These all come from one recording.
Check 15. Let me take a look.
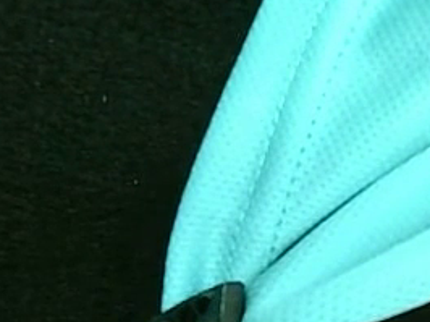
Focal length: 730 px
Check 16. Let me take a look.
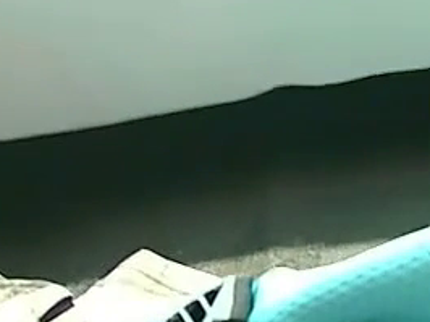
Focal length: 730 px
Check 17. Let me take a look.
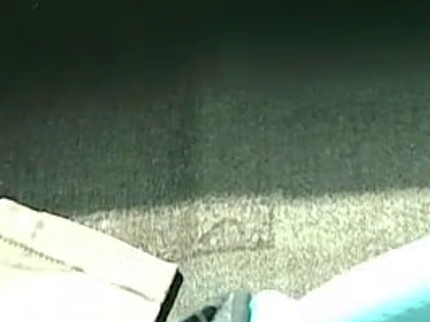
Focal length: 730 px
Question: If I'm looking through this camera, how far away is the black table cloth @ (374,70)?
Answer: It's about 0.33 m away.

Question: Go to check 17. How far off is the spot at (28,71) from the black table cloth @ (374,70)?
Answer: Approximately 0.17 m.

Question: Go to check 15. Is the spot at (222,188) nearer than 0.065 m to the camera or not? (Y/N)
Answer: N

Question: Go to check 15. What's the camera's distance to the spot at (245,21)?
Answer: Looks like 0.16 m.

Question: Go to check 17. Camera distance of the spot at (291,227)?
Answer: Estimated at 0.32 m.

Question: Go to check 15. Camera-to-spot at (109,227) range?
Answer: Estimated at 0.19 m.

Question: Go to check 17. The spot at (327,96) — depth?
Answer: It's 0.34 m away.

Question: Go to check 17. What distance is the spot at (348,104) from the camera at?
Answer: Around 0.33 m.

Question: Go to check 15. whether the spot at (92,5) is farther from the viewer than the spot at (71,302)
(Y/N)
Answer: N

